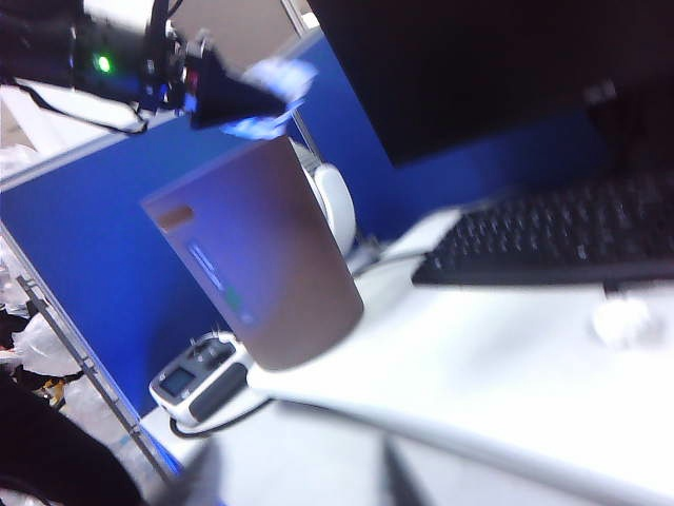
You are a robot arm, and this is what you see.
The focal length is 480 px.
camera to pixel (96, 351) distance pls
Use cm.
79.0 centimeters.
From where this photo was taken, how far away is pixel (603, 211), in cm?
49.1 centimeters.
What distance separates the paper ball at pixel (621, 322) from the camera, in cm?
35.0 centimeters.
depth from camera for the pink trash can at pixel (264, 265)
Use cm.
54.0 centimeters.
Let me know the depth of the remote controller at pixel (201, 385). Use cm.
70.7 centimeters.
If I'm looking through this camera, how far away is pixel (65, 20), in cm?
31.8 centimeters.
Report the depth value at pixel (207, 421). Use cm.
69.3 centimeters.
